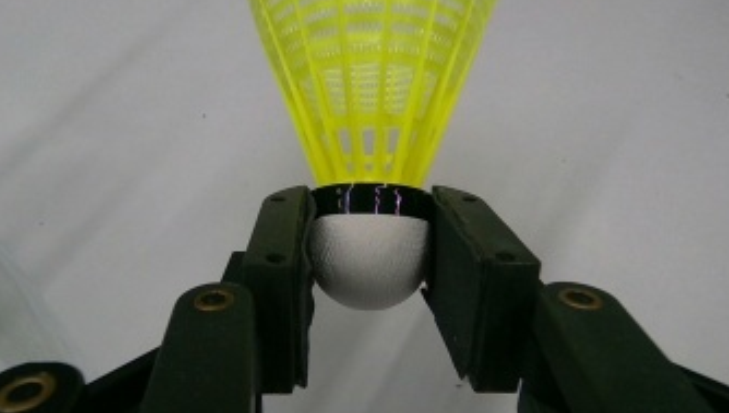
What's the range from the camera to the yellow skirt seen at <372, 64>?
A. 8.0 centimetres B. 17.7 centimetres
Answer:
A
Need depth of the spot at <690, 27> from the camera.
A. 38.9 centimetres B. 20.8 centimetres
Answer:
B
The spot at <601, 169> is how far from the camera?
A. 17.4 centimetres B. 31.1 centimetres
Answer:
A
How long would a straight line from the spot at <365, 352> to the yellow skirt seen at <372, 64> be?
A. 9.3 centimetres B. 20.0 centimetres
Answer:
A
Find the distance between the spot at <601, 169> and the spot at <690, 27>.
A. 17.8 centimetres B. 35.8 centimetres C. 8.8 centimetres
Answer:
C
Tell me the distance from the camera to the spot at <31, 337>.
A. 15.3 centimetres B. 8.0 centimetres C. 29.3 centimetres
Answer:
A
Measure the straight-line distance from the spot at <551, 335> to the spot at <376, 261>.
A. 5.2 centimetres B. 9.1 centimetres C. 1.7 centimetres D. 3.0 centimetres
Answer:
D
